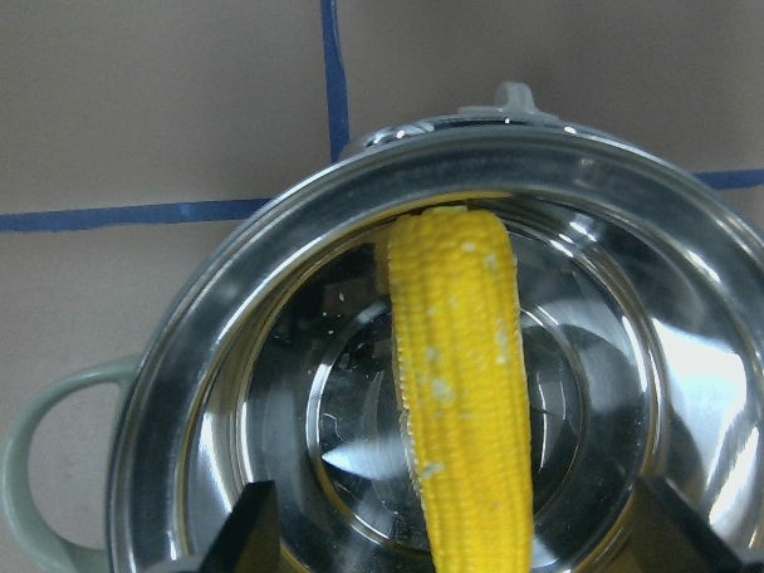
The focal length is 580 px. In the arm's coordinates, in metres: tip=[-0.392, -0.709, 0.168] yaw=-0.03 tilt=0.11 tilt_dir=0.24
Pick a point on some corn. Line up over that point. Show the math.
Corn: at (461, 387)
Spot straight below the gripper: (418, 418)
Offset right in the picture ≈ 0.016 m
Offset up in the picture ≈ 0.012 m
Picture right, in the arm's axes = (cos(yaw), sin(yaw)) = (cos(-0.03), sin(-0.03)) = (1.000, -0.030)
Picture up, in the arm's axes = (-sin(yaw), cos(yaw)) = (0.030, 1.000)
Move = offset right · picture right + offset up · picture up = 0.016 · (1.000, -0.030) + 0.012 · (0.030, 1.000) = (0.016, 0.012) m
Goal = tip + move = (-0.392, -0.709) + (0.016, 0.012) = (-0.376, -0.697) m
Distance to move = √(0.016² + 0.012²) = 0.02000 m
Lined up already (within 0.02 m)? 0.02000 ≥ 0.02, so no
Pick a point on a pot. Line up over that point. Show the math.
Pot: at (710, 290)
Spot straight below the gripper: (418, 418)
Offset right in the picture ≈ 0.108 m
Offset up in the picture ≈ 0.049 m
Picture right, in the arm's axes = (cos(yaw), sin(yaw)) = (cos(-0.03), sin(-0.03)) = (1.000, -0.030)
Picture up, in the arm's axes = (-sin(yaw), cos(yaw)) = (0.030, 1.000)
Move = offset right · picture right + offset up · picture up = 0.108 · (1.000, -0.030) + 0.049 · (0.030, 1.000) = (0.109, 0.046) m
Goal = tip + move = (-0.392, -0.709) + (0.109, 0.046) = (-0.283, -0.663) m
Distance to move = √(0.109² + 0.046²) = 0.118 m
Lined up already (within 0.02 m)? 0.118 ≥ 0.02, so no
